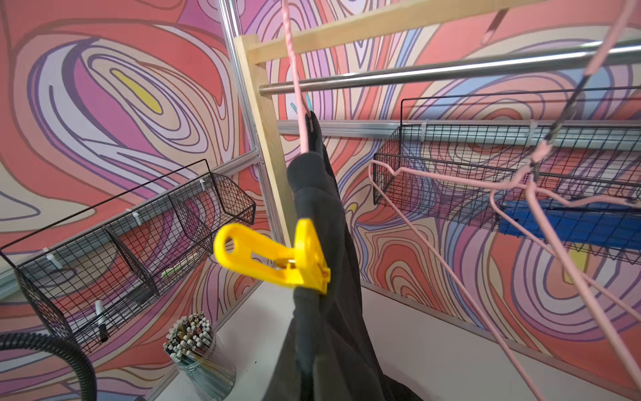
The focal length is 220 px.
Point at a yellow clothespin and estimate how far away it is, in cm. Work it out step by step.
Pixel: (303, 270)
Edges: (215, 236), (324, 258)
Span in pixels = √((324 − 215)² + (258 − 236)²) = 111 px
Physical span ≈ 4.2 cm
Depth = focal length × physical span ÷ span in pixels = 220 × 4.2 ÷ 111 = 8.3 cm
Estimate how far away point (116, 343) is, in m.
0.50
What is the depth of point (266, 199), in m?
0.79
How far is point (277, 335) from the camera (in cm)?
60.4
